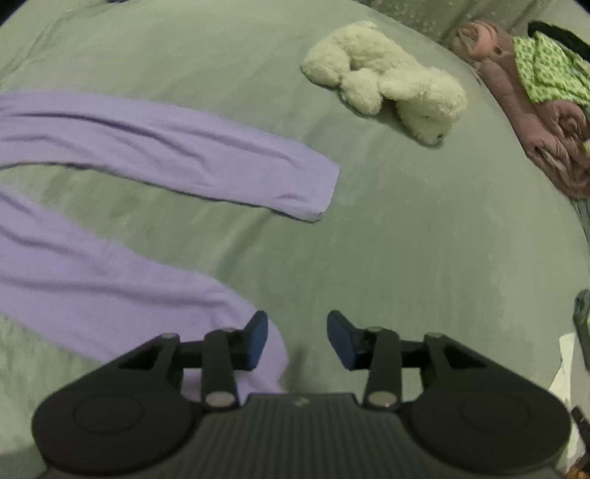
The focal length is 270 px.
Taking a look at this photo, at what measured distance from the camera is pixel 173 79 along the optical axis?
0.296 m

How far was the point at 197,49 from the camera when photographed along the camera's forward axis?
13.41 inches

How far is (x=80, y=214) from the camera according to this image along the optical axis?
194mm

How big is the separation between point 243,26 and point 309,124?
34.1 centimetres

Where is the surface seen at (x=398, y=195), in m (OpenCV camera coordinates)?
(0.123, -0.072, 0.325)

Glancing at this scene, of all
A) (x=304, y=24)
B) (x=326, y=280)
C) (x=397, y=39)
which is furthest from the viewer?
(x=397, y=39)

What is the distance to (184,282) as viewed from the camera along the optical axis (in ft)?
0.665

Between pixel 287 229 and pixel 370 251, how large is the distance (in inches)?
3.50

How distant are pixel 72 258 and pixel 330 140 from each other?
0.317m

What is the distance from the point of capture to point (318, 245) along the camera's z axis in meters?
0.260

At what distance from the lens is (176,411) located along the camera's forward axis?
0.049 meters

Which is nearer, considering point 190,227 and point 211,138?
point 190,227

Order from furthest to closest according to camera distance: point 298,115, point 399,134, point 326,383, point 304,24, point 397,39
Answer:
1. point 397,39
2. point 304,24
3. point 399,134
4. point 298,115
5. point 326,383

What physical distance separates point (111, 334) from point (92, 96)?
316 mm

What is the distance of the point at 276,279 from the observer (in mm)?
233

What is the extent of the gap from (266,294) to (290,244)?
0.172 feet

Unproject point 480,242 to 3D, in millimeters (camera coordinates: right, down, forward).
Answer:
(272, -15, 352)

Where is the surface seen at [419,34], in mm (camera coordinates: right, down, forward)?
(537, -996, 863)

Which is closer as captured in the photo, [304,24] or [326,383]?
[326,383]

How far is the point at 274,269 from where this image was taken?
23.6cm

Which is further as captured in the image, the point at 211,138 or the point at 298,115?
the point at 298,115

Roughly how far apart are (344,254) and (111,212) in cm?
22.7

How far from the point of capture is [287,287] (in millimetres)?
234
